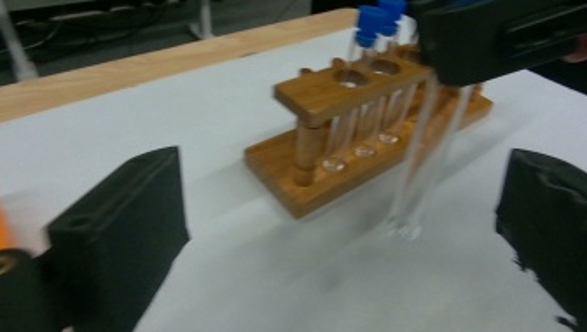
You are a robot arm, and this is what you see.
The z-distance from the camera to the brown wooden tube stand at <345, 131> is 250 millimetres.
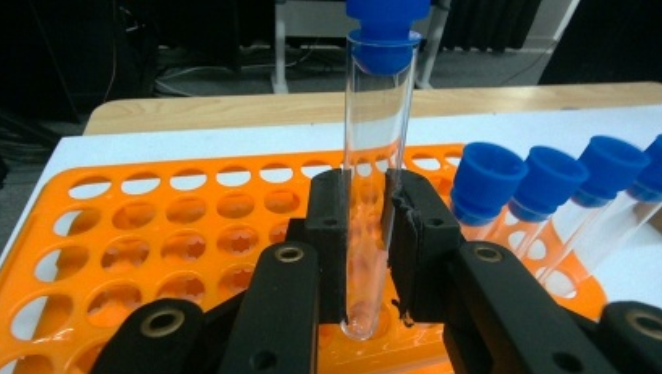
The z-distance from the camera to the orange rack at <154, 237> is 152 millimetres.
